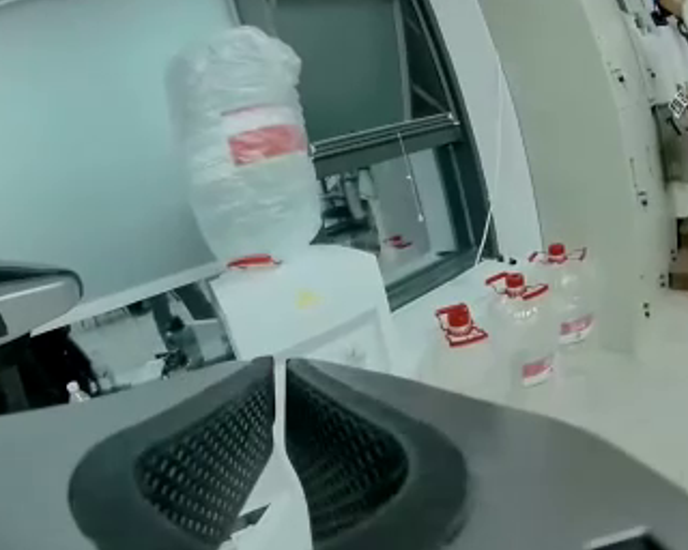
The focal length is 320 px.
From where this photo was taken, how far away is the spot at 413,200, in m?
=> 1.802m
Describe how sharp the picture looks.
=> The picture is rather soft and slightly blurry.
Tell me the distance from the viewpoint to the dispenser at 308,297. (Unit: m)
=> 0.614m
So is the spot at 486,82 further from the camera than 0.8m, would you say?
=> Yes
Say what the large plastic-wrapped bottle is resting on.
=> A white water dispenser
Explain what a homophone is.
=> A homophone is a word that sounds the same as another word but has a different meaning.
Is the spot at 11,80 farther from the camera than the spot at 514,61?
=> No
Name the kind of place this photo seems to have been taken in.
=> Indoors, beside a window
